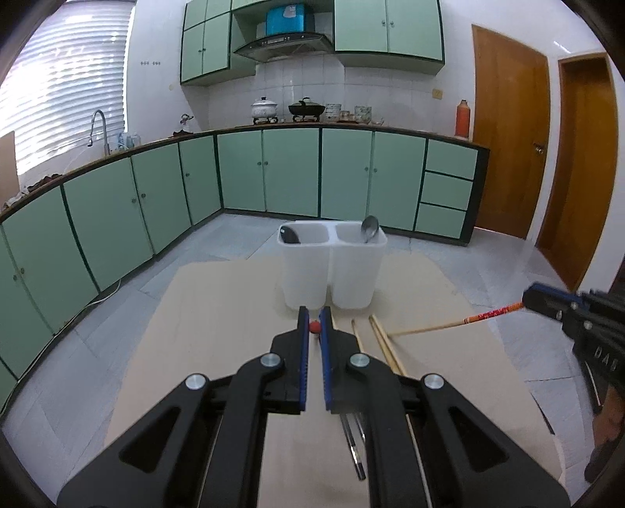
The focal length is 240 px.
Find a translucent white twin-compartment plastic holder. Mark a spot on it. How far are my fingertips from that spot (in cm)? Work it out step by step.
Where the fingertips would meet: at (313, 319), depth ≈ 13.1 cm
Translucent white twin-compartment plastic holder: at (333, 254), depth ≈ 31.5 cm
Forward = object depth - fingertip depth = 31.5 - 13.1 = 18.4 cm
Right of the fingertips ≈ 2.5 cm
Down from the fingertips ≈ -3.7 cm
Total distance = √(forward² + right² + down²) = √(18.4² + 2.5² + (-3.7)²) = 18.9 cm
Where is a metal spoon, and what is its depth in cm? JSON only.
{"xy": [370, 226], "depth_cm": 35.3}
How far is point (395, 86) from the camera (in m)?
1.563
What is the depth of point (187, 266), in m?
0.463
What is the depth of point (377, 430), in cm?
4.9
